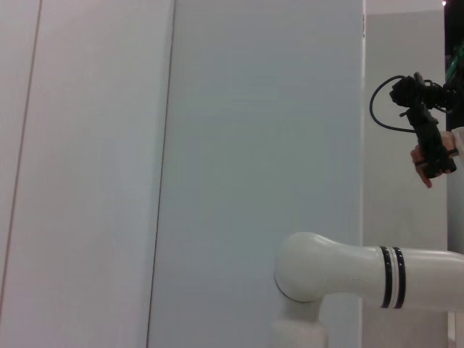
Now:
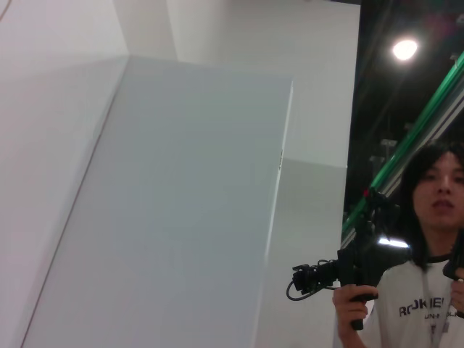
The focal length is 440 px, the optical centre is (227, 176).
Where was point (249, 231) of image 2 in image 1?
[341, 115]
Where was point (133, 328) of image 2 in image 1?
[245, 224]
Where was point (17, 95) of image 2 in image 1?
[86, 33]
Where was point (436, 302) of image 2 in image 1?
out of view
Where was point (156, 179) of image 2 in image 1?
[236, 81]
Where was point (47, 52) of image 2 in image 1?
out of view
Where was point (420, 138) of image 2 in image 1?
out of view
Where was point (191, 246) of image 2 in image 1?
[283, 141]
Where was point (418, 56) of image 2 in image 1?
out of view
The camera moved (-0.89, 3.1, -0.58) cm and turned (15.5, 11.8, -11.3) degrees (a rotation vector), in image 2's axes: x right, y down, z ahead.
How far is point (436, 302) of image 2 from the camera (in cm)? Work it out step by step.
Same point in image 1: out of view, so can't triangulate
Depth by eye ≈ 99.7 cm
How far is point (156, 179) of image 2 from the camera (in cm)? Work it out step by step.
Same point in image 1: (236, 81)
Lens distortion: small
With the camera's turn undone = (236, 81) rotated by (-15.5, -11.8, 11.3) degrees = (152, 195)
Disparity in y = 195 - 179 = 16 px
Pixels from centre = 195 - 176 = 19 px
Depth = (focal length * move down - pixels from centre * move ahead) / disparity = (440 * 3.1 - 19 * (-0.58)) / 16 = (1364 - (-11.02)) / 16 = 1375.02 / 16 = 85.9 cm
